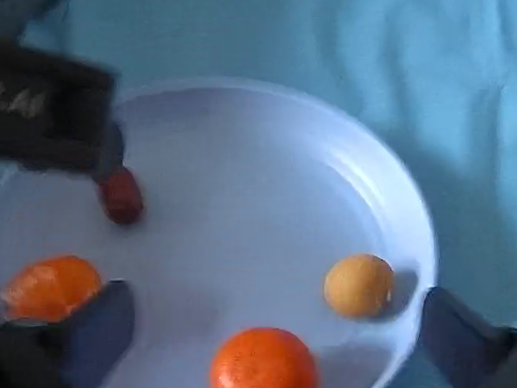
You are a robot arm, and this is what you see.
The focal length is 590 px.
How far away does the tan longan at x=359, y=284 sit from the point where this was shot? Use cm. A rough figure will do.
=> 22 cm
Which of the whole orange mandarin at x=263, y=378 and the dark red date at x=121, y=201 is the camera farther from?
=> the dark red date
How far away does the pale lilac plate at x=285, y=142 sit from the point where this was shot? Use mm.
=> 294 mm
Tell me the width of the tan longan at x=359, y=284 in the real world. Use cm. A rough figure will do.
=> 3 cm
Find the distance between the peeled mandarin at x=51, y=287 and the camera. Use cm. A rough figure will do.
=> 21 cm
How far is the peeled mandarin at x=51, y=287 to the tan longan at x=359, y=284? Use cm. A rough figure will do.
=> 12 cm
